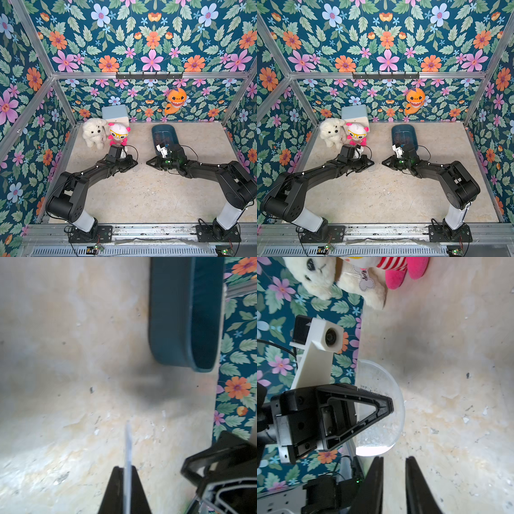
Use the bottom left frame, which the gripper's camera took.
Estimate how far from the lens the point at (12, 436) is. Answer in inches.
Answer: 4
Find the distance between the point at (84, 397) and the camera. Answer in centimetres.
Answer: 15
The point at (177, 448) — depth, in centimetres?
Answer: 35
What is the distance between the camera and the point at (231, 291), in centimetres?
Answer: 66
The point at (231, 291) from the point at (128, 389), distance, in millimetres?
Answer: 735
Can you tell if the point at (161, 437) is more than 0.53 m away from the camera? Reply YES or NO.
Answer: NO
